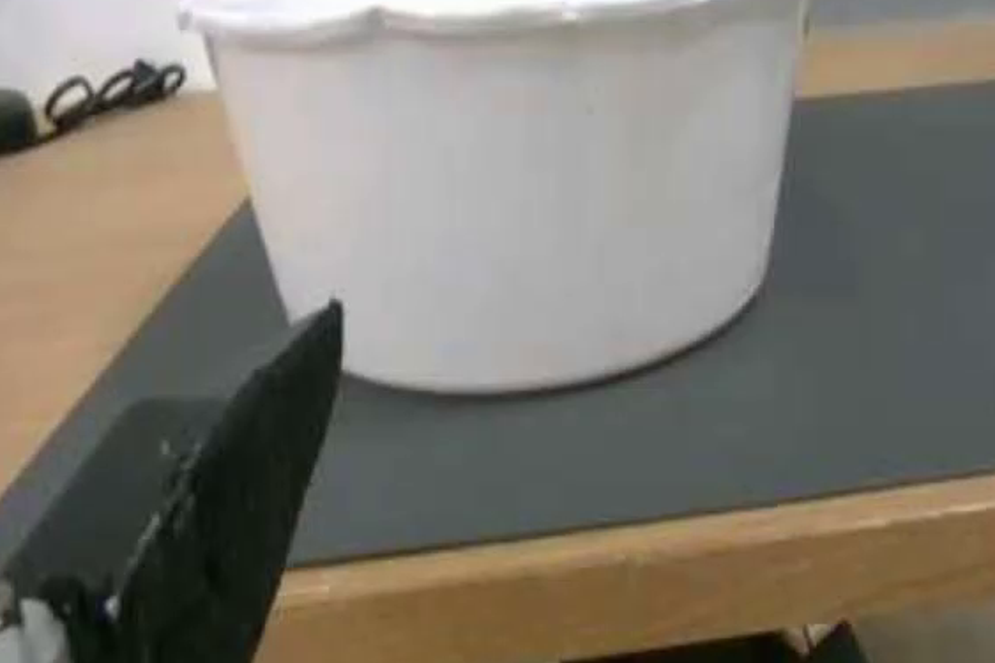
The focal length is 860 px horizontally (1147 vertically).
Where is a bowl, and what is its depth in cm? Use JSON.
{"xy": [516, 161], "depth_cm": 24.4}
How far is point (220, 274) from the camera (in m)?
0.390
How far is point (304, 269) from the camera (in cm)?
27.8
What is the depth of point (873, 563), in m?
0.235
